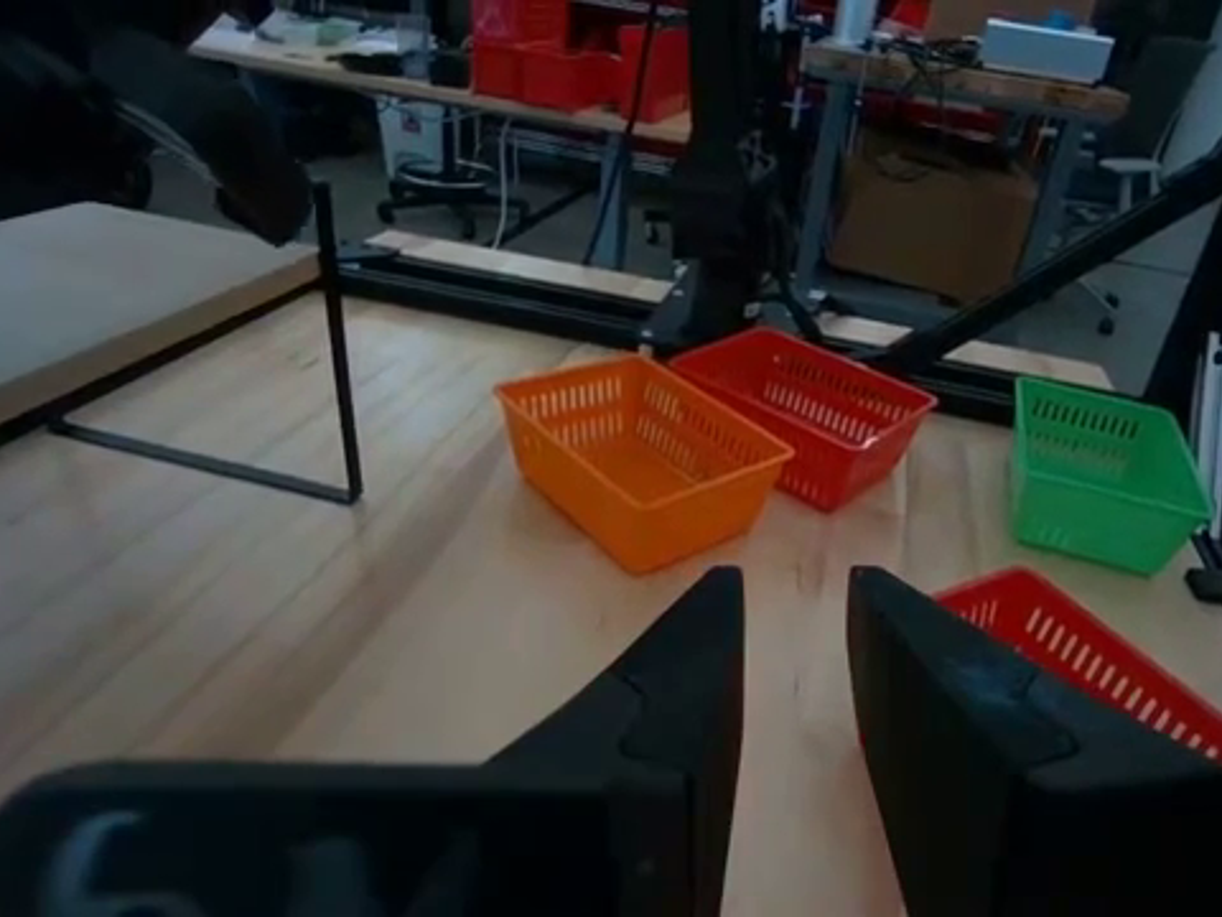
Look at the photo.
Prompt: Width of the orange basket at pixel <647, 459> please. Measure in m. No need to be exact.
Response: roughly 0.17 m

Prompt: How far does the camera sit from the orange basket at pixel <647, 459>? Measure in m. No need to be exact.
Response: roughly 0.57 m

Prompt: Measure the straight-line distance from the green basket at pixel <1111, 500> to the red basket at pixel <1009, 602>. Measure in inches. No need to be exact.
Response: roughly 6 in

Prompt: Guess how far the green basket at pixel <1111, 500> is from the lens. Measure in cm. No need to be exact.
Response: roughly 51 cm

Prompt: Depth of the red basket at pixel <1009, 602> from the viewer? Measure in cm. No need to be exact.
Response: roughly 42 cm

